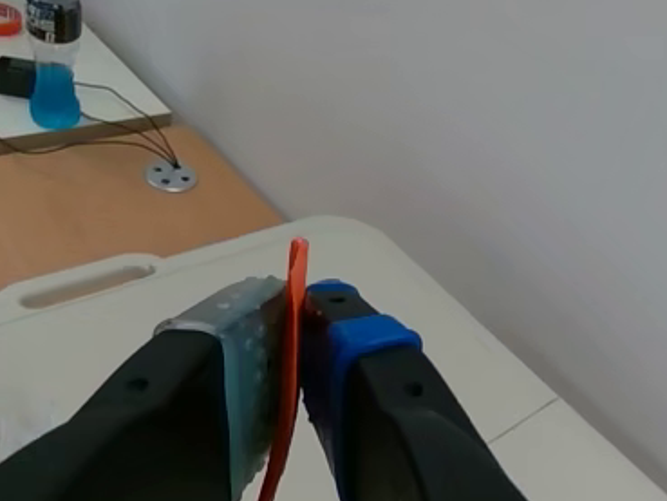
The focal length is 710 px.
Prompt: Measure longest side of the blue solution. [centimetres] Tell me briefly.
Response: A ruler laid along the blue solution would read about 9.0 centimetres.

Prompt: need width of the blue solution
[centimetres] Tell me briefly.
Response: Measured across, the blue solution comes to 6.1 centimetres.

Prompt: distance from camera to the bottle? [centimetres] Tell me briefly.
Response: In this image, the depth of the bottle is roughly 89.7 centimetres.

